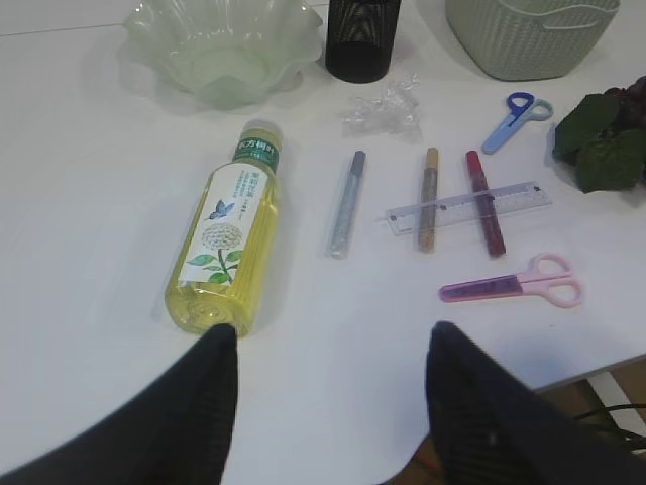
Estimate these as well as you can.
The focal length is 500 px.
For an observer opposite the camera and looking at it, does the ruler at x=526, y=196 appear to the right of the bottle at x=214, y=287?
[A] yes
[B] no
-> B
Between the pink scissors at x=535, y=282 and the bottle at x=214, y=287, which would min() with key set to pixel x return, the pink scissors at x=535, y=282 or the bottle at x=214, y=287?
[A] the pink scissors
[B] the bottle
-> B
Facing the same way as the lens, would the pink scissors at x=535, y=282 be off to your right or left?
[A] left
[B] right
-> B
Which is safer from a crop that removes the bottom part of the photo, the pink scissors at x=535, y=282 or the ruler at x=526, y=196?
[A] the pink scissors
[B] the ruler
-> B
